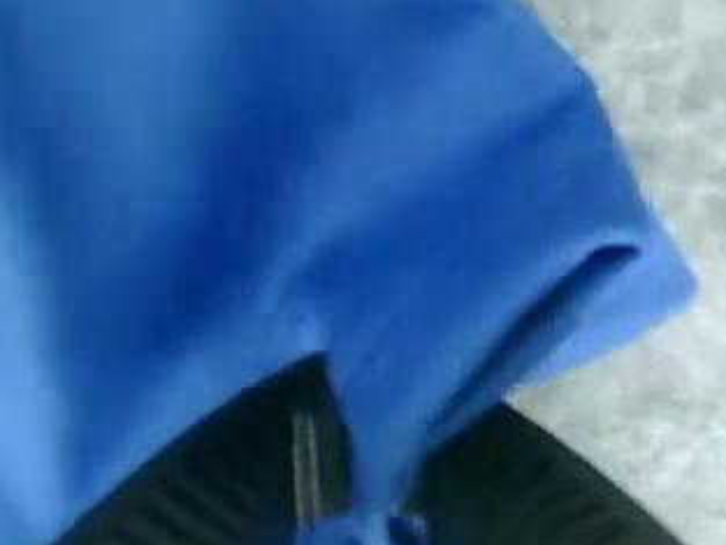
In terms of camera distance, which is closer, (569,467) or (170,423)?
(569,467)

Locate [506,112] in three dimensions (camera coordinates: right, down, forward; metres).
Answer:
(0.016, -0.017, 0.112)

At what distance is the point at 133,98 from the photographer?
0.364 feet

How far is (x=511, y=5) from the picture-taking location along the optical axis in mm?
109

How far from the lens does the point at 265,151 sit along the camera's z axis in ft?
0.377

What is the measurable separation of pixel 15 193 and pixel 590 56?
0.214ft

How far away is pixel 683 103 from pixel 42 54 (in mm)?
71

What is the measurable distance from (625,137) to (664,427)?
0.159 feet

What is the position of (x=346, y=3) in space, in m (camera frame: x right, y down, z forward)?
(-0.002, -0.027, 0.105)

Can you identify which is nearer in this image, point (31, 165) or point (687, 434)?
point (31, 165)

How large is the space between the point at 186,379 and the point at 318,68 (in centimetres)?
4.3

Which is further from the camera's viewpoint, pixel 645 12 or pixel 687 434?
pixel 687 434

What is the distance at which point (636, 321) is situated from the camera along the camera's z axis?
132 mm

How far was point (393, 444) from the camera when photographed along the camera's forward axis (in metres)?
0.121

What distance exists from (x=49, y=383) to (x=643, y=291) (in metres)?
0.072

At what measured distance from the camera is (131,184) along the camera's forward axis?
0.382 feet

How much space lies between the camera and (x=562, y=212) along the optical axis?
0.375 feet

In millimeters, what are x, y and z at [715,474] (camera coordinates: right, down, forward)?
(51, 29, 152)

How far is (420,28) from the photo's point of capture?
107mm

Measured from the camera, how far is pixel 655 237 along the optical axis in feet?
0.400

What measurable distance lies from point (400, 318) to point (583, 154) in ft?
0.093
